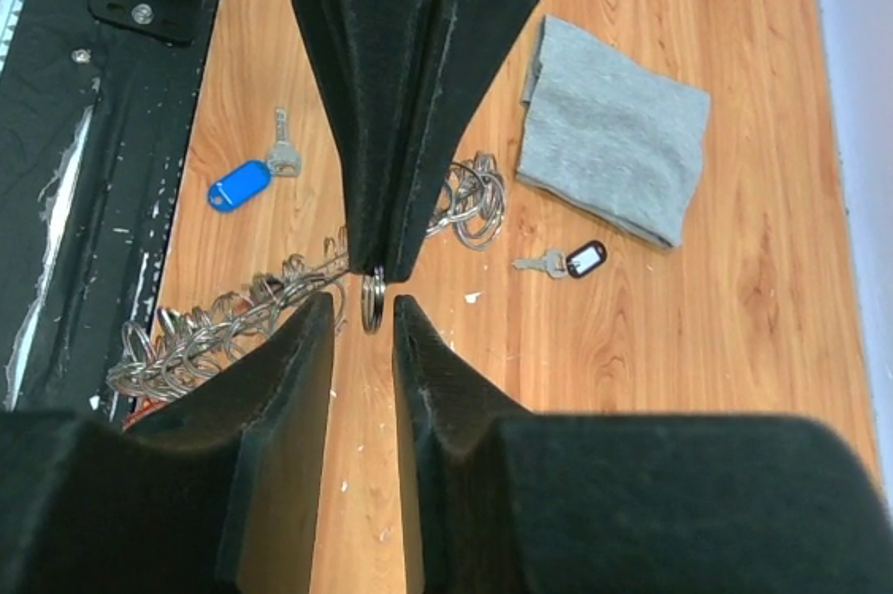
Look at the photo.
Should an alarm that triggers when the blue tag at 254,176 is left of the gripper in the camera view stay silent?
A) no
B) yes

A

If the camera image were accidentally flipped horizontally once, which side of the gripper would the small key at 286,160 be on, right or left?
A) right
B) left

A

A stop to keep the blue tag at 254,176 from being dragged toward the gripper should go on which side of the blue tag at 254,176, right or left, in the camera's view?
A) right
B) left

A

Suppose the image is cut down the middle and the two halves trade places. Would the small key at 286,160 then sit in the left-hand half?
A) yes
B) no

B

